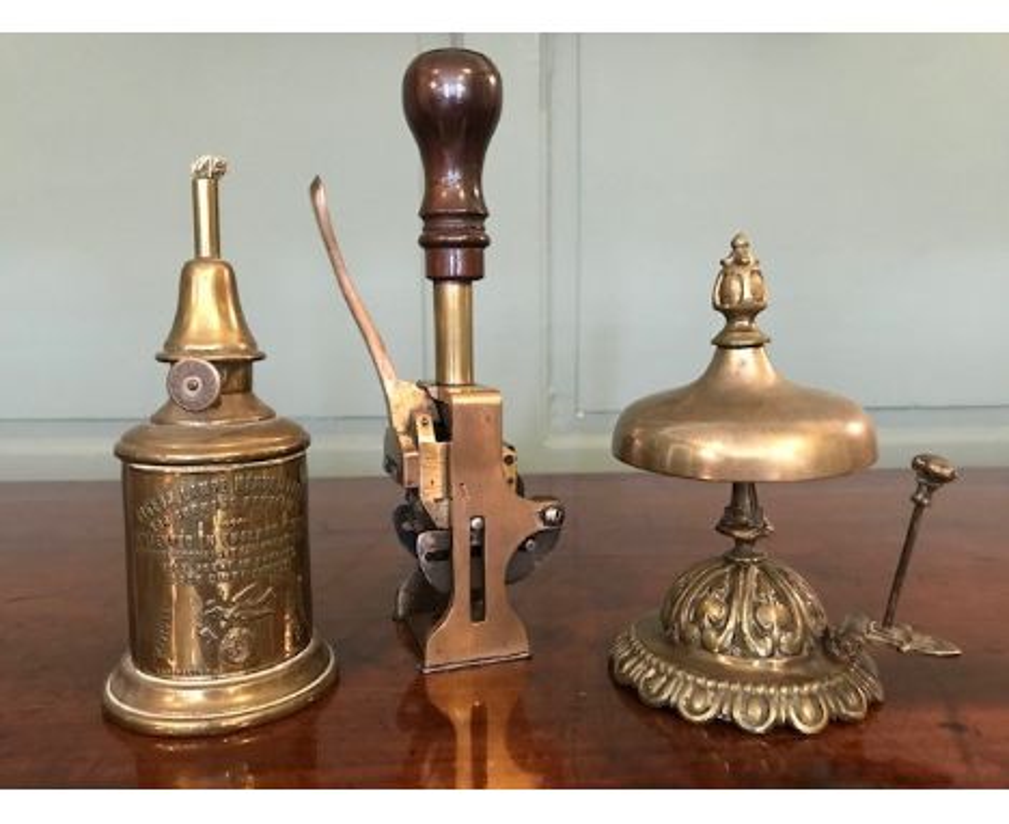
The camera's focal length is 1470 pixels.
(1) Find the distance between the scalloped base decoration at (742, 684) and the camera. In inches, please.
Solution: 17.7 in
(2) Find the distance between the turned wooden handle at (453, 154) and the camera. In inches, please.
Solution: 19.1 in
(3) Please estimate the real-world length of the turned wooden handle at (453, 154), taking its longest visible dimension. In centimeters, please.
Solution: 7.5 cm
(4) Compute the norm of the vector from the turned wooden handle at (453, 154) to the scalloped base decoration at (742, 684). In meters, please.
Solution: 0.194 m
